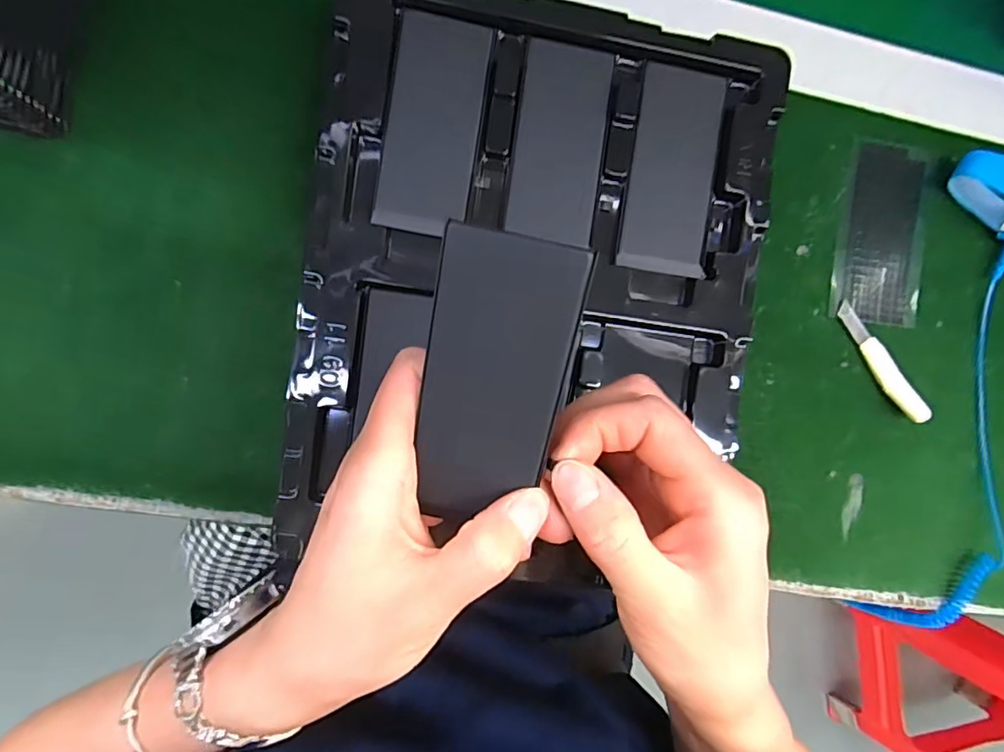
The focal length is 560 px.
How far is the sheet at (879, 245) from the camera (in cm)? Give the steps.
Opposite edges: (890, 143), (871, 325)
Real size ~ 11.2 cm
Size in pixels = sqrt((890 - 871)**2 + (325 - 143)**2) = 183 px
Depth = focal length * real size / size in pixels = 560 * 11.2 / 183 = 34.3 cm
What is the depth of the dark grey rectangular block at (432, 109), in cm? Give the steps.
Opposite edges: (448, 17), (414, 233)
Real size ~ 10.2 cm
Size in pixels = sqrt((448 - 414)**2 + (233 - 17)**2) = 219 px
Depth = focal length * real size / size in pixels = 560 * 10.2 / 219 = 26.1 cm
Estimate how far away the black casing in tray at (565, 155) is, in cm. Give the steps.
Opposite edges: (573, 45), (544, 239)
Real size ~ 9.5 cm
Size in pixels = sqrt((573 - 544)**2 + (239 - 45)**2) = 196 px
Depth = focal length * real size / size in pixels = 560 * 9.5 / 196 = 27.1 cm
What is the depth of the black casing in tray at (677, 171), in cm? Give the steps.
Opposite edges: (690, 69), (659, 273)
Real size ~ 10.2 cm
Size in pixels = sqrt((690 - 659)**2 + (273 - 69)**2) = 206 px
Depth = focal length * real size / size in pixels = 560 * 10.2 / 206 = 27.7 cm
